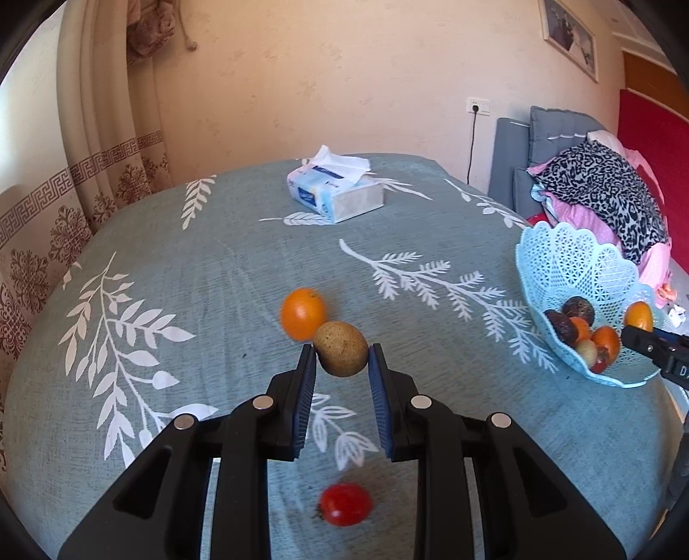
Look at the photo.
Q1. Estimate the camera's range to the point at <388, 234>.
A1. 32.3 cm.

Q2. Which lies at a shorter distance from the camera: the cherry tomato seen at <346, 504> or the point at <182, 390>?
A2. The cherry tomato seen at <346, 504>.

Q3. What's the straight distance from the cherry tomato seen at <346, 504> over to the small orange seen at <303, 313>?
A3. 13.4 cm.

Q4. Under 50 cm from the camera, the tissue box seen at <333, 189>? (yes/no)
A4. Yes.

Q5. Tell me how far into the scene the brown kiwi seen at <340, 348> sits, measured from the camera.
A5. 11.4 cm.

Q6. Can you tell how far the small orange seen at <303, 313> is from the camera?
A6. 19.5 cm.

